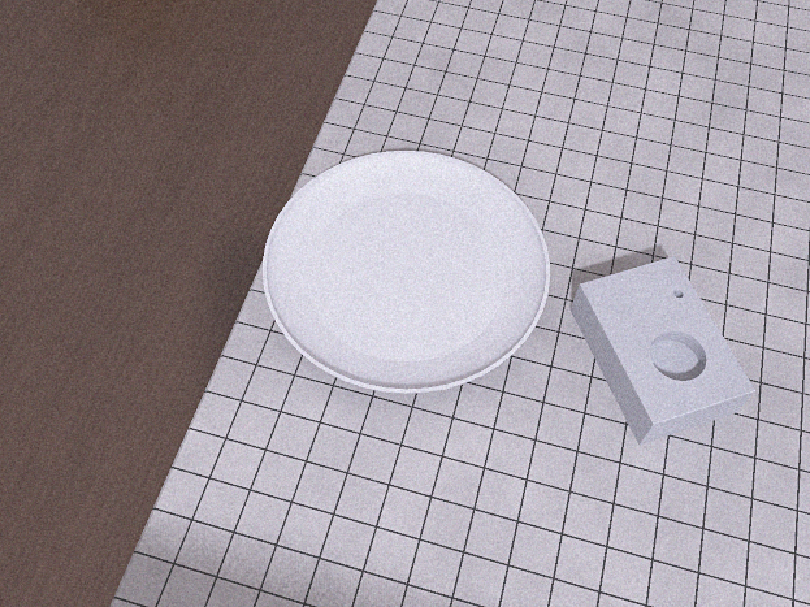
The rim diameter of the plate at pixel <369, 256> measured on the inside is 17.1 cm.
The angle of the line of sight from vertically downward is 30 degrees.
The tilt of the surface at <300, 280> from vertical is 75 degrees.
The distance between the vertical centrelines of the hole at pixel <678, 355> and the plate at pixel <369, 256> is 16.6 cm.
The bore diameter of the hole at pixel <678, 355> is 3.1 cm.
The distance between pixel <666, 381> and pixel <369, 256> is 19.3 cm.
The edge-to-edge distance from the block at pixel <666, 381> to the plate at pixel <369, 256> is 1.6 cm.
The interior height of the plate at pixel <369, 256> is 1.3 cm.
